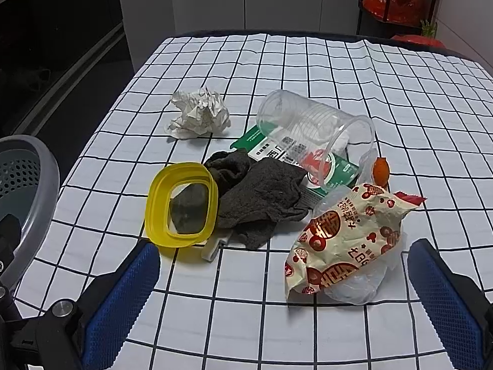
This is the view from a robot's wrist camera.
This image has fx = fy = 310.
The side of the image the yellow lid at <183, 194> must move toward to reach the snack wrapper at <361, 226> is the right.
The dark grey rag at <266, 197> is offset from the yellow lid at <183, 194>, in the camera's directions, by 0.077 m to the right, 0.000 m down and 0.009 m back.
